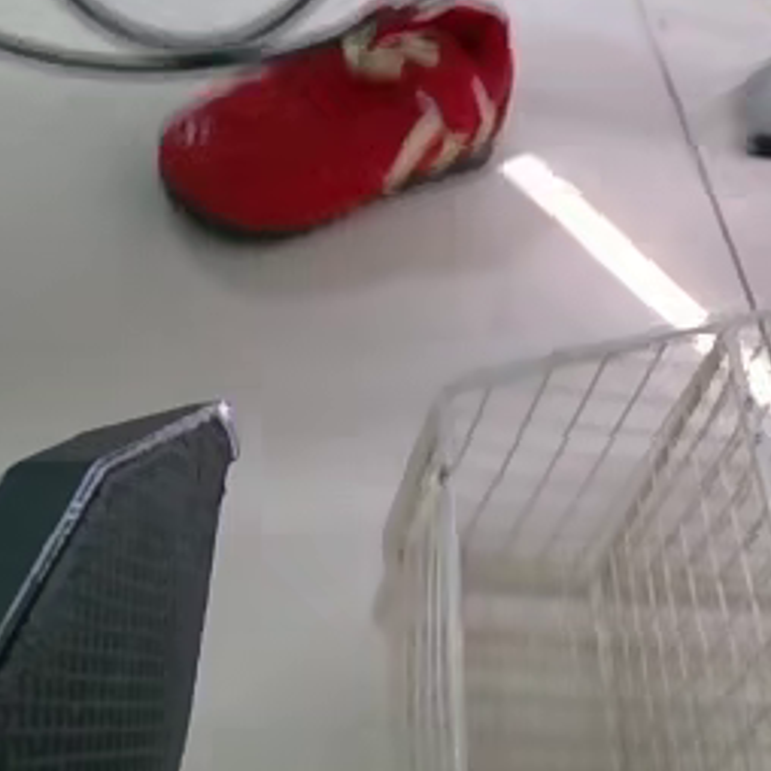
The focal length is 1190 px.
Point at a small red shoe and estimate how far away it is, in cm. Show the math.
Pixel: (341, 129)
Edge pixels: (168, 187), (510, 60)
Span in pixels = √((510 - 168)² + (187 - 60)²) = 365 px
Actual span ≈ 15.1 cm
Depth = focal length · actual span / span in pixels = 1190 · 15.1 / 365 = 49.2 cm
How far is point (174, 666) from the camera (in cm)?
8.8
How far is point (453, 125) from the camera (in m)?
0.48
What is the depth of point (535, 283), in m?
0.49
